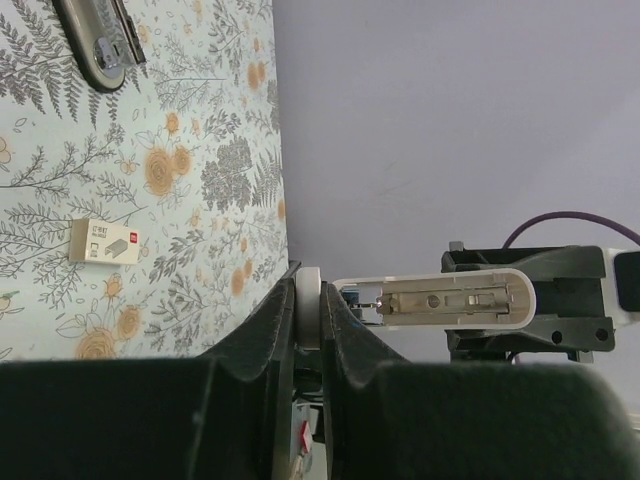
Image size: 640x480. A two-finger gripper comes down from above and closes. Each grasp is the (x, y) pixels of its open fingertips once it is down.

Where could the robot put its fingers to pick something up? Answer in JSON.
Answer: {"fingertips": [[98, 277], [105, 209]]}

